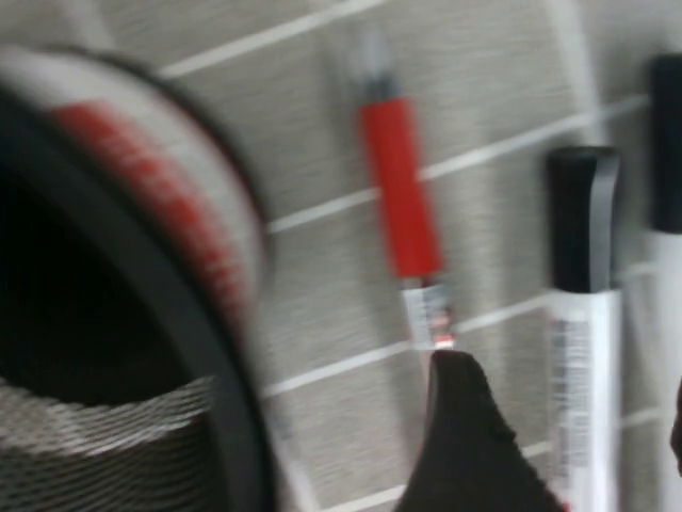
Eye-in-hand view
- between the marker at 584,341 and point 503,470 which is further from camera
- the marker at 584,341
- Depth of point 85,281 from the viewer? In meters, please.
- approx. 0.151 m
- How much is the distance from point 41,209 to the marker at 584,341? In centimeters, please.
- approx. 12.6 cm
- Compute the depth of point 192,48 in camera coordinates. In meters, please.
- approx. 0.140 m
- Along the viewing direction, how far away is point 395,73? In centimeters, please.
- approx. 14.3 cm
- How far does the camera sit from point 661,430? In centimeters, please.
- approx. 17.0 cm
